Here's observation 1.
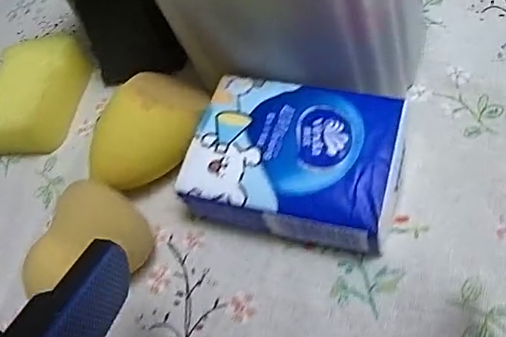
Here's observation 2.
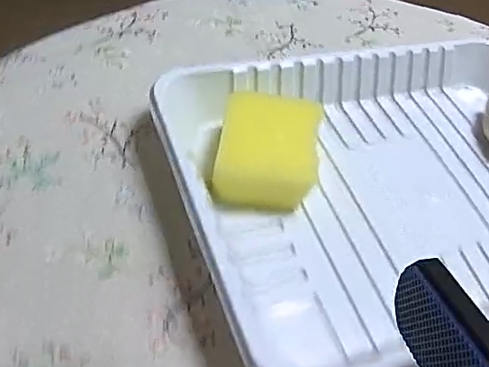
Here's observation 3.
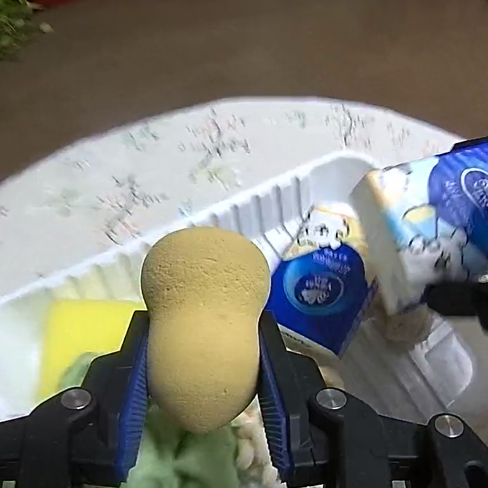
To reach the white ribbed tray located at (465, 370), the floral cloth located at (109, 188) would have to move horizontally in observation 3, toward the right.
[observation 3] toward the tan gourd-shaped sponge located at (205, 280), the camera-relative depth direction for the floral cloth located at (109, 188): closer
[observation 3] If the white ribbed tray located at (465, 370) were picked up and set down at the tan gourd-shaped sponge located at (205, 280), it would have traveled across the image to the left.
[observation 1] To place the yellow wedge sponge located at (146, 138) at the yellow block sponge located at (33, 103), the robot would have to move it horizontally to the left in the image.
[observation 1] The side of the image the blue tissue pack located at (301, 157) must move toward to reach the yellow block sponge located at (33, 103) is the left.
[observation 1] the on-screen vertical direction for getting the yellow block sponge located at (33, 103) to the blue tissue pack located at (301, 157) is down
